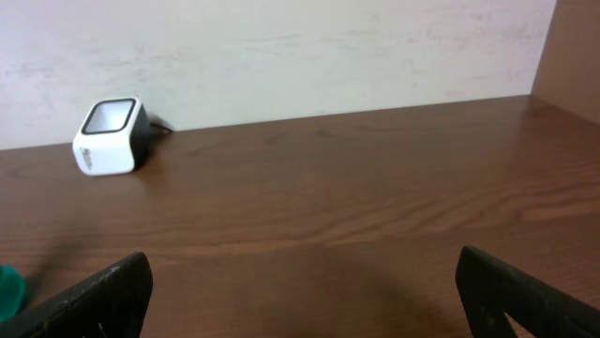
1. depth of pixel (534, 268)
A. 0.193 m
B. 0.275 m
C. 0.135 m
B. 0.275 m
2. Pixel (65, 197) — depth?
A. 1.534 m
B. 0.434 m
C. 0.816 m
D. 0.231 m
B. 0.434 m
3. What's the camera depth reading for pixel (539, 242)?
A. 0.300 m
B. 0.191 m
A. 0.300 m
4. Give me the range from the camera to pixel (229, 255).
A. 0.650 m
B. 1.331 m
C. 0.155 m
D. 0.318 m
D. 0.318 m
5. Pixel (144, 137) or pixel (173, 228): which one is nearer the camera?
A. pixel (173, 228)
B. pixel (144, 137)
A. pixel (173, 228)
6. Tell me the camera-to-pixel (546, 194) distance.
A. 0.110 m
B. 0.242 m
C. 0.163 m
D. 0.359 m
D. 0.359 m
